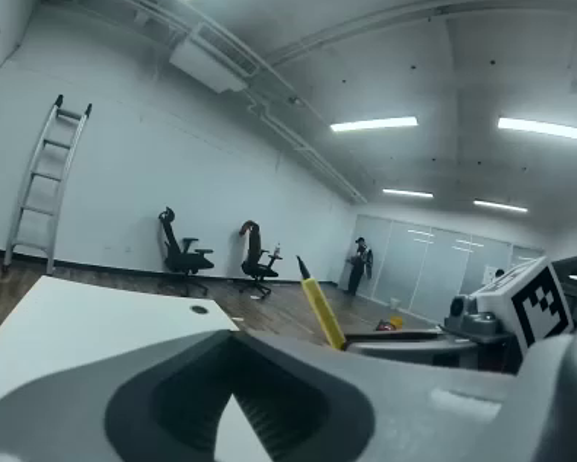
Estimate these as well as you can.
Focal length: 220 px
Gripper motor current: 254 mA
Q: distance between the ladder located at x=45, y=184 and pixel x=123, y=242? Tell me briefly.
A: Roughly 1.17 metres in a straight line.
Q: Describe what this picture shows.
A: A tilted wide-angle view of a mostly empty room with white walls, showing a ladder, two office chairs, a person in the background, and a gripper with a white table and a yellow pointed tool in the foreground.
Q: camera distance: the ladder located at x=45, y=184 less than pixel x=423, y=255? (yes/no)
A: Yes
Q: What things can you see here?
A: A ladder, two black office chairs, a white table, a yellow pointed tool, a person, ceiling lights and a block with a black-and-white marker.
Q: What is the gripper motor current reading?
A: 254 mA
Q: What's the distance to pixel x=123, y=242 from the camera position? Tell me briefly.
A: Somewhere near 2.24 metres.
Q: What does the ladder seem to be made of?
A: It looks like it is made of metal.
